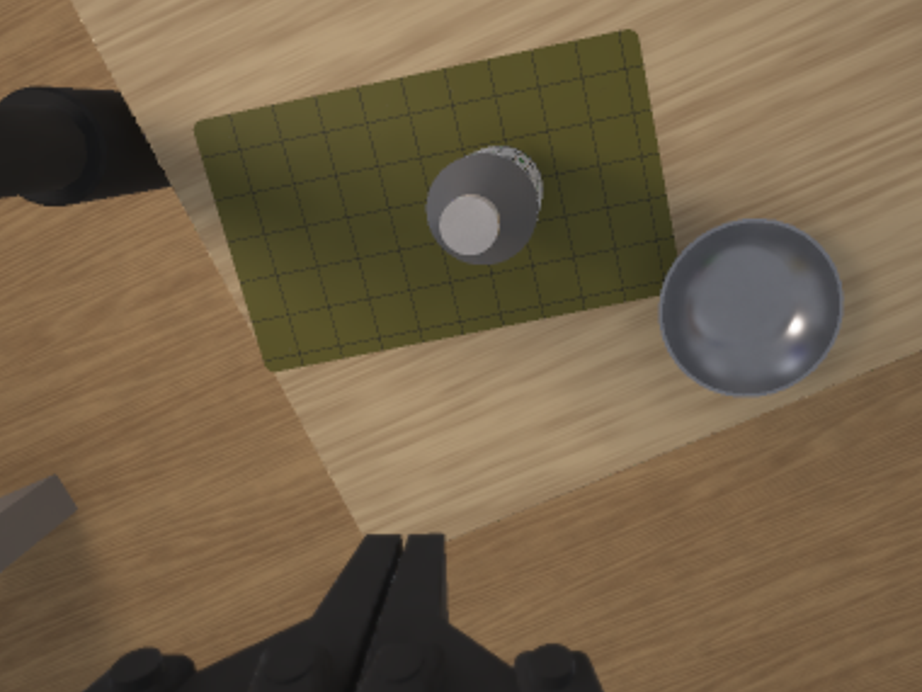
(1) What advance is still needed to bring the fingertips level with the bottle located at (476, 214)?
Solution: 26.8 centimetres
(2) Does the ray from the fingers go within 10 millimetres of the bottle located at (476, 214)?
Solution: No
